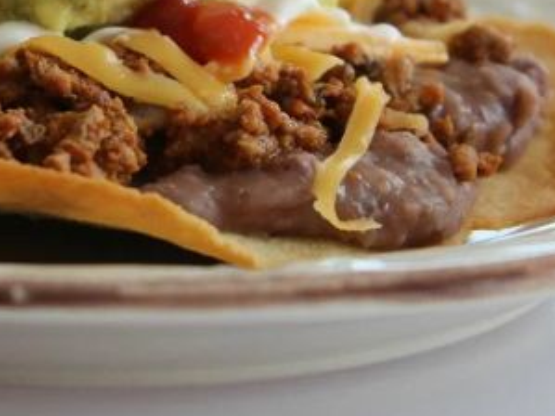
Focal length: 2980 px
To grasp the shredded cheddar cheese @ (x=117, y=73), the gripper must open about 0.4 centimetres.
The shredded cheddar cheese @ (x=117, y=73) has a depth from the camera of 42.4 centimetres.
